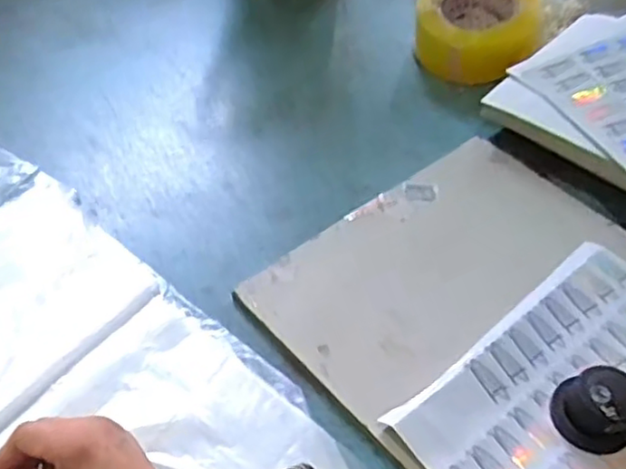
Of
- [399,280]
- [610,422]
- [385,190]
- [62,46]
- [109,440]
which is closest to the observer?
[109,440]

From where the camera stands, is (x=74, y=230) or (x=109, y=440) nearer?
(x=109, y=440)

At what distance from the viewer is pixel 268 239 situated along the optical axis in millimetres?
607

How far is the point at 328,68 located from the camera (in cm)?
75.1

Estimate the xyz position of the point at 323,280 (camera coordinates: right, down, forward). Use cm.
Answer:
(0.8, 3.8, 56.8)

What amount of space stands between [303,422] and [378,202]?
0.22 m

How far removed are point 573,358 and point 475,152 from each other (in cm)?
22.3

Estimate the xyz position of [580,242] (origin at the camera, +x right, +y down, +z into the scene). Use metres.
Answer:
(0.221, 0.008, 0.597)

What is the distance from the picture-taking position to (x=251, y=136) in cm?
68.7

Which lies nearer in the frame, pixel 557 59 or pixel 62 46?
pixel 557 59

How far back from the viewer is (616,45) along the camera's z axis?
0.69 meters

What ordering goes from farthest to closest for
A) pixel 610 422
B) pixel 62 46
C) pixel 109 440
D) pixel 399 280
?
pixel 62 46, pixel 399 280, pixel 610 422, pixel 109 440

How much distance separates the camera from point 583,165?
2.041ft

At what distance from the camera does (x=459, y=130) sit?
0.69 m

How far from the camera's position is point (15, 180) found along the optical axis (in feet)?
2.00

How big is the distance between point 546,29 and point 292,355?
1.487 feet

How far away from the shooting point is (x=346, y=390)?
49.6cm

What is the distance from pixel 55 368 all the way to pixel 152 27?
0.44 m

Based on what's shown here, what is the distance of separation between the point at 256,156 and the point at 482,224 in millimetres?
218

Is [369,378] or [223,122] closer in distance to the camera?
[369,378]

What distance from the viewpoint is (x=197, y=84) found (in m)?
0.73

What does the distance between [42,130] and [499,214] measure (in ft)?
1.44

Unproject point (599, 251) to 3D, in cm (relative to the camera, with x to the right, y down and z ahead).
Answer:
(23.0, 1.5, 58.0)
